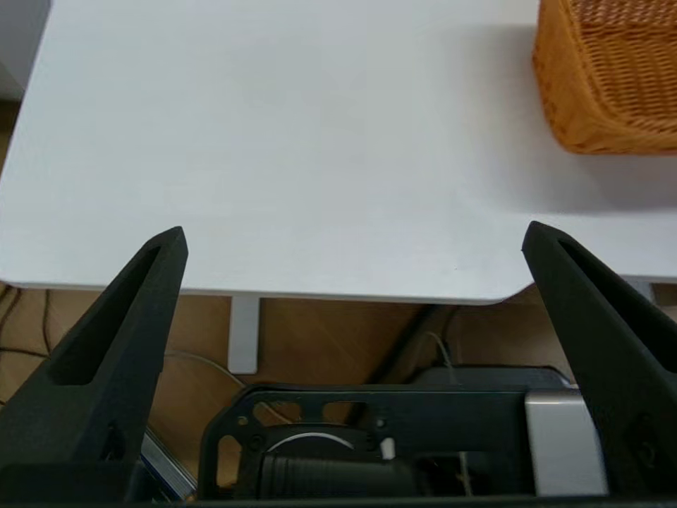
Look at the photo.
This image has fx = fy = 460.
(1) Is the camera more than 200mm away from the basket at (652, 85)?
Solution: yes
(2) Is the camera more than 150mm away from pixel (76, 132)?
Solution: yes
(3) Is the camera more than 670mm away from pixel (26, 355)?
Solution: yes
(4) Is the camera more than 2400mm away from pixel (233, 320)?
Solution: no
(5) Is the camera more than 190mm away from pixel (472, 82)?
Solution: yes
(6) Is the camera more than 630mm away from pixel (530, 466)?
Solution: no
